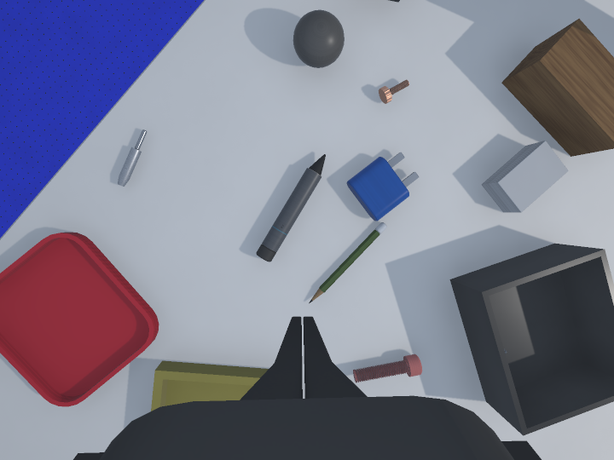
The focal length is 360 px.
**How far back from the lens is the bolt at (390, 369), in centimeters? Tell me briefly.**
Estimated at 32.7 cm.

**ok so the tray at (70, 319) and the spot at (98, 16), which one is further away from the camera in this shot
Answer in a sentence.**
The spot at (98, 16) is more distant.

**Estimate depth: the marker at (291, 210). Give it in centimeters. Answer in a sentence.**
The camera is 31.1 cm from the marker at (291, 210).

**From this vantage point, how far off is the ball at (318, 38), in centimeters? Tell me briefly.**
28.0 cm or so.

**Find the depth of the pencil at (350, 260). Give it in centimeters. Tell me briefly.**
32.6 cm, roughly.

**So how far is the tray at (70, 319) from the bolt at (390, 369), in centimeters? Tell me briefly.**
Around 28.7 cm.

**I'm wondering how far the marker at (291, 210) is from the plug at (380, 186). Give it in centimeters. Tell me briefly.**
roughly 8.1 cm

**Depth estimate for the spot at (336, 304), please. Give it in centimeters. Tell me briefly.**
About 33.4 cm.

